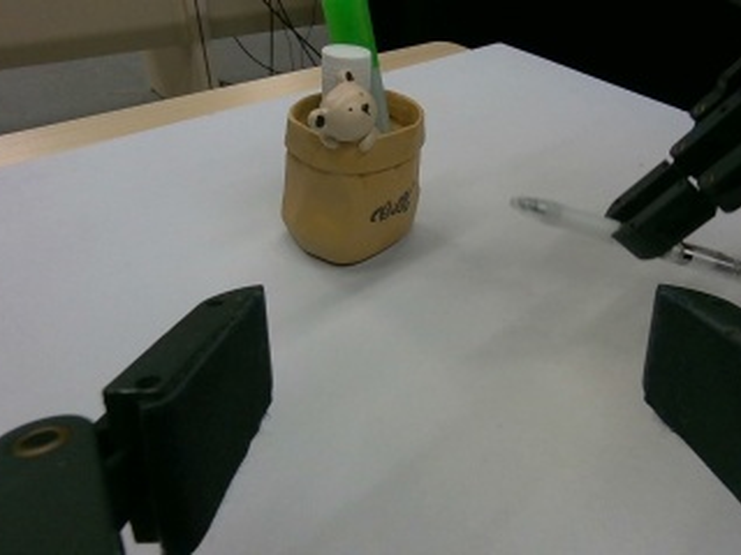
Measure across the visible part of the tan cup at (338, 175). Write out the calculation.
True size ≈ 7.5 cm
Opposite edges: (286, 174), (418, 178)
Apparent size = sqrt((418 - 286)^2 + (178 - 174)^2) = 132 px
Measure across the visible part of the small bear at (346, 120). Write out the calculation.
True size ≈ 3.2 cm
Opposite edges: (327, 147), (368, 93)
Apparent size = sqrt((368 - 327)^2 + (147 - 93)^2) = 68 px
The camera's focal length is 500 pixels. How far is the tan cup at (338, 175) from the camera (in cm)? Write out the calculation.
Distance = focal length * true size / apparent size = 500 * 7.5 / 132 = 28.4 cm
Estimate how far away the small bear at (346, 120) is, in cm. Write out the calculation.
Distance = focal length * true size / apparent size = 500 * 3.2 / 68 = 23.5 cm
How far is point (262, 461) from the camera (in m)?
0.202
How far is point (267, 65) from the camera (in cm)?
195.7
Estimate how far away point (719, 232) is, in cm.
36.3
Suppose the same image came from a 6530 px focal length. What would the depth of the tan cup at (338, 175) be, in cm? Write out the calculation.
Distance = focal length * true size / apparent size = 6530 * 7.5 / 132 = 371.0 cm
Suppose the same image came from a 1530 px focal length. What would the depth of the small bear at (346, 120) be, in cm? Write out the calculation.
Distance = focal length * true size / apparent size = 1530 * 3.2 / 68 = 72.0 cm
